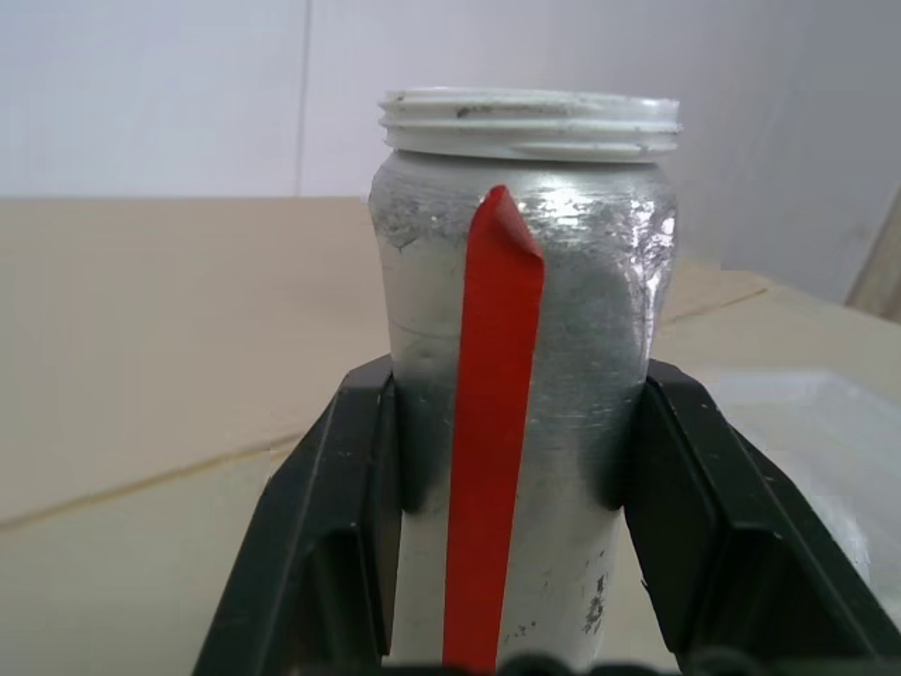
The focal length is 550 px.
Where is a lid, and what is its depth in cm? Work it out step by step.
Location: (470, 123)
Edge pixels: (381, 119), (679, 130)
Size in pixels = √((679 - 381)² + (130 - 119)²) = 298 px
Physical size ≈ 3.8 cm
Depth = focal length · physical size / size in pixels = 550 · 3.8 / 298 = 7.0 cm
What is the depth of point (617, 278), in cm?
6.8
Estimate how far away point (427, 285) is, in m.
0.070
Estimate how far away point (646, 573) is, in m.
0.076
